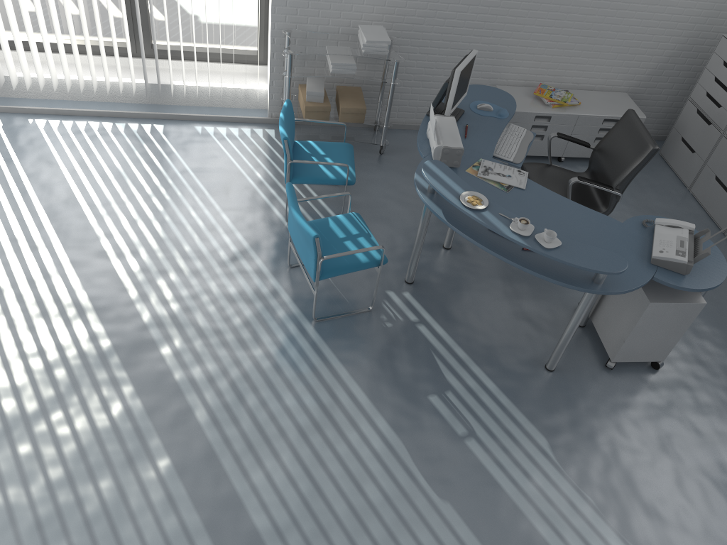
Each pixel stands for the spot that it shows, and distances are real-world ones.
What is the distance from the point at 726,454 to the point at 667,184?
2730mm

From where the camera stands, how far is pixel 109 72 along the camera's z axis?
528 centimetres

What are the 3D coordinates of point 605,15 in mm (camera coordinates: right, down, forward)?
(1969, -2096, 5128)

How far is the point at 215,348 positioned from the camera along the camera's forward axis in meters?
3.62

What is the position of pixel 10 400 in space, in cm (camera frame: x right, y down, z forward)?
(-181, 66, 322)

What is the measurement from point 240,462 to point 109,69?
376cm

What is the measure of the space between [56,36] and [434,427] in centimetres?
397

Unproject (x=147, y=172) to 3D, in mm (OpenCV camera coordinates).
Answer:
(-1616, -751, 4705)

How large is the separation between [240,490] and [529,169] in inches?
117

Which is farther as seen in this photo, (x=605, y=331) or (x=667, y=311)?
(x=605, y=331)

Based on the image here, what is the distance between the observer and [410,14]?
4915 millimetres

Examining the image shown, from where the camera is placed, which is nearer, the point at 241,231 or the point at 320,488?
the point at 320,488

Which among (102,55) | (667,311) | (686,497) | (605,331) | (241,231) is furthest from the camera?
(102,55)

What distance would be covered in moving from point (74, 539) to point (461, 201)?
247 cm

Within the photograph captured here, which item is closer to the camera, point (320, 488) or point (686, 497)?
point (320, 488)

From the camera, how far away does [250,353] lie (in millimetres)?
3628

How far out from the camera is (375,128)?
5331 millimetres

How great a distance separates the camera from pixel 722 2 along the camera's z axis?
17.0 feet

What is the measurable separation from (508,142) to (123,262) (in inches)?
105

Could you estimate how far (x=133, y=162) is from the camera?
188 inches

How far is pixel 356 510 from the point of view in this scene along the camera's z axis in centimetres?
304

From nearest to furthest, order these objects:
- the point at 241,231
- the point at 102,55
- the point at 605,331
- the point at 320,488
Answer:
the point at 320,488 < the point at 605,331 < the point at 241,231 < the point at 102,55

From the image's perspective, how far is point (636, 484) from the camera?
3.34 m
